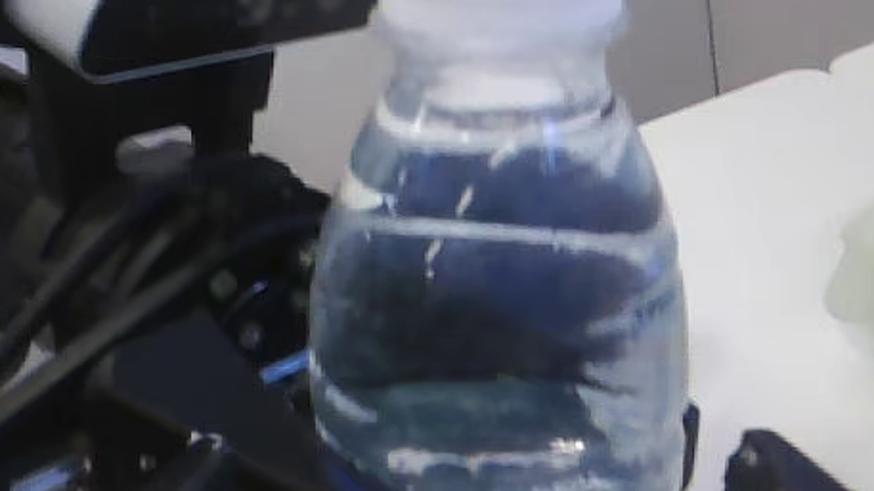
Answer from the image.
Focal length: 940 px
### Estimate how much forward motion is left before the fingertips draw even with the bottle at pixel x=502, y=318.
1.4 cm

### By how much, and which way, is the bottle at pixel x=502, y=318 off to the side of the gripper?
right by 0.4 cm

